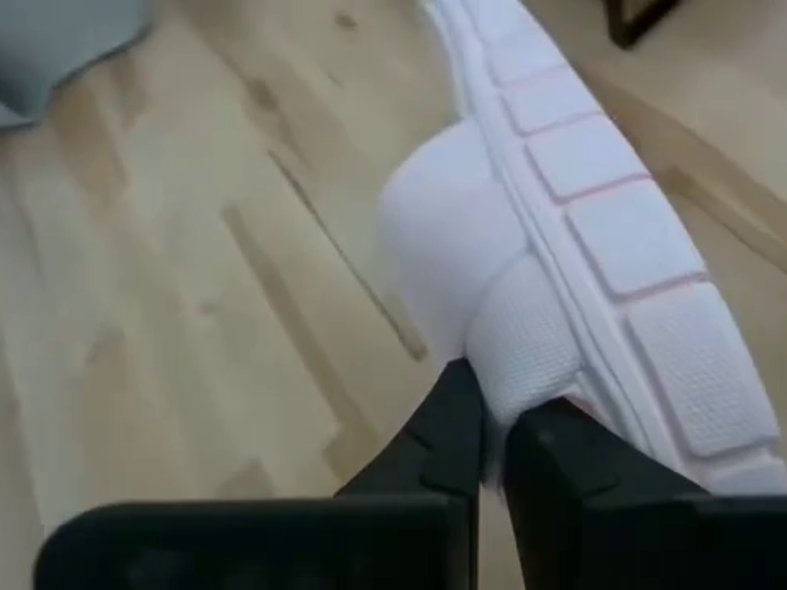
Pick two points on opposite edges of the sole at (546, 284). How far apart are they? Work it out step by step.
Physical size ≈ 5.3 cm
Endpoints: (434, 353), (671, 209)
Size in pixels = √((671 − 434)² + (353 − 209)²) = 277 px
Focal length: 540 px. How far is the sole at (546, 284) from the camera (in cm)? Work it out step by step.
Depth = focal length × physical size ÷ size in pixels = 540 × 5.3 ÷ 277 = 10.3 cm
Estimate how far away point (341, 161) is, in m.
0.278
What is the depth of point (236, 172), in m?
0.308
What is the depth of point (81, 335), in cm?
31.9
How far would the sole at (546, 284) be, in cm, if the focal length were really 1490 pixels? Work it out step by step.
Depth = focal length × physical size ÷ size in pixels = 1490 × 5.3 ÷ 277 = 28.5 cm
